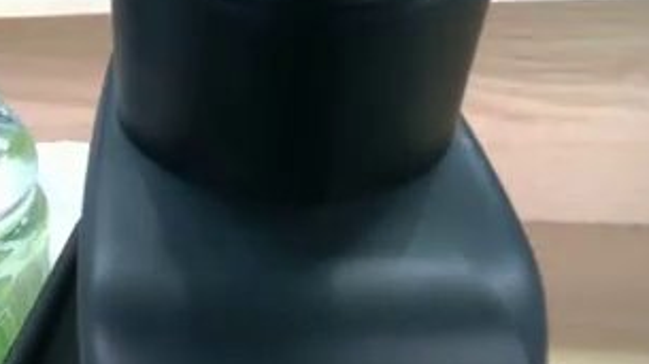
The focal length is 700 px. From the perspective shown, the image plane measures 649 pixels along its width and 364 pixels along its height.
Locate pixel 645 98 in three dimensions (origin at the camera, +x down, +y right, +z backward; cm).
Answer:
(-4.3, 17.1, -42.5)

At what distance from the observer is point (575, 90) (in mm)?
424

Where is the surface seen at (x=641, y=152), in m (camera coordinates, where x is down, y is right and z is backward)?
(-0.015, 0.176, -0.440)

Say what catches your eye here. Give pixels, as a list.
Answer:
- scanner (311,292)

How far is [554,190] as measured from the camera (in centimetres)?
45.2

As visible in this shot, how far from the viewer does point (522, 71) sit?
418mm

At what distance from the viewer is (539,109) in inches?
16.88

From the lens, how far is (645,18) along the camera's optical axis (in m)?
0.41

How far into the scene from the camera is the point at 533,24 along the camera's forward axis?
40.6 centimetres

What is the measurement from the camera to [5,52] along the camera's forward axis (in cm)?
40.7

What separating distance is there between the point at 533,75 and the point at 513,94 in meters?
0.01

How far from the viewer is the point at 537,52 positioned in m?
0.41
